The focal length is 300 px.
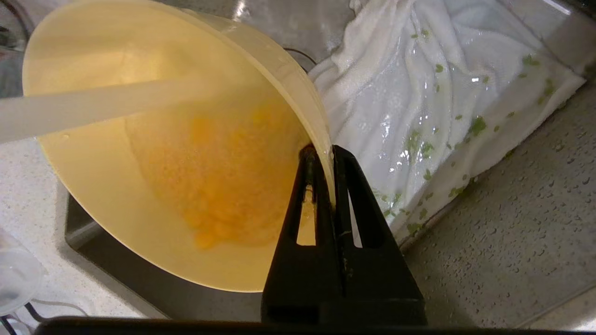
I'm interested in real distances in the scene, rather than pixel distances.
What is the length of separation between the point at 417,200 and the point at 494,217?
0.328ft

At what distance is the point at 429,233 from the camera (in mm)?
413

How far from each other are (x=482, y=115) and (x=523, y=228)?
5.28 inches

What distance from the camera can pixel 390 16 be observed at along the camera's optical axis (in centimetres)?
32.2

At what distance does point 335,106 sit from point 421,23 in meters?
0.13

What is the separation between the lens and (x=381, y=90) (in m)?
0.36

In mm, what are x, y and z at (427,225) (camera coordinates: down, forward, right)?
(78, 409, 175)

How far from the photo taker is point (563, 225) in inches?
9.04

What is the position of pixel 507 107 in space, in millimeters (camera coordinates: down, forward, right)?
(-67, 324, 227)

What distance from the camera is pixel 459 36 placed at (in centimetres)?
31.6

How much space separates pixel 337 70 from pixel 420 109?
0.356 ft

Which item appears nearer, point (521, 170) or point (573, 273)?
point (573, 273)

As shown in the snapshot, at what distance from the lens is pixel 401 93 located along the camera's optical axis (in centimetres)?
35.2

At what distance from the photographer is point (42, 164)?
0.984ft

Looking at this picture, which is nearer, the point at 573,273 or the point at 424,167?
the point at 573,273

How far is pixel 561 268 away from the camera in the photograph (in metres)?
0.21

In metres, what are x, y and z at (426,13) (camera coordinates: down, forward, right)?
(-0.164, 0.315, 0.134)

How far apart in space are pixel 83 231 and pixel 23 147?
0.12 m

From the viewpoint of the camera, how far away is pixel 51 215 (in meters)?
0.33

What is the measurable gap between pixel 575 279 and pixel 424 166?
196 millimetres
